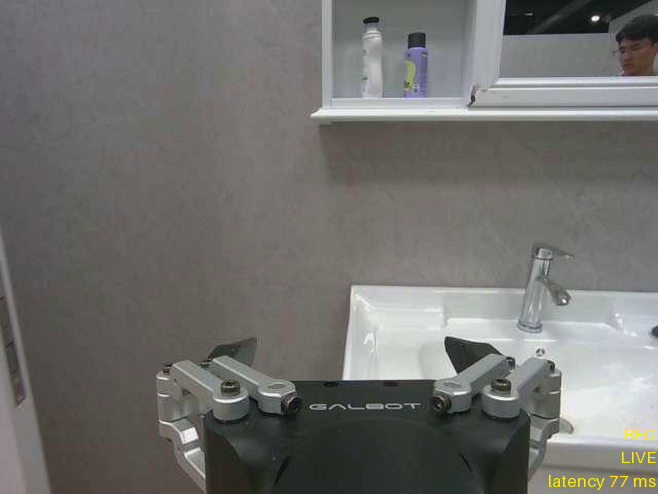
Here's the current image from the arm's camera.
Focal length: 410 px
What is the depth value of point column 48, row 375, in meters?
1.105 metres or so.

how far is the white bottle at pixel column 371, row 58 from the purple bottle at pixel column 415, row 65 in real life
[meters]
I'd say 0.086 metres.

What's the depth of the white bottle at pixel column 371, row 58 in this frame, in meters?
The camera is 0.773 metres from the white bottle at pixel column 371, row 58.

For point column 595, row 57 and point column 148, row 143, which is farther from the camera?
The more distant is point column 148, row 143.

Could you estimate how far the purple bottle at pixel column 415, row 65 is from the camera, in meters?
Approximately 0.773 metres.

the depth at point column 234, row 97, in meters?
The depth is 0.885 metres.

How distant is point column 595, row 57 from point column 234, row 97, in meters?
I'd say 0.716 metres.

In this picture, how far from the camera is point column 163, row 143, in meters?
Roughly 0.921 metres.

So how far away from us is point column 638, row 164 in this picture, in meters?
The depth is 0.853 metres.

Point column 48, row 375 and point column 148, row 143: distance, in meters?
Estimated: 0.712 metres.

